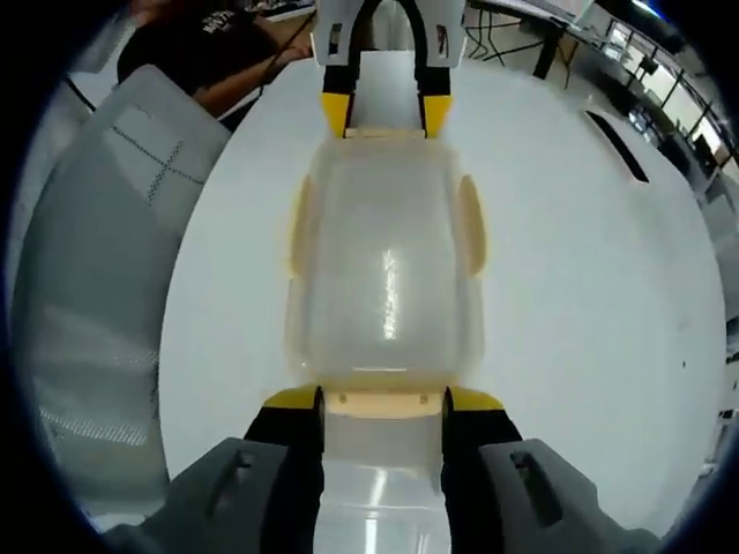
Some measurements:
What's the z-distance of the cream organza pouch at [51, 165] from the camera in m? no cream organza pouch in view
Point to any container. [386, 277]
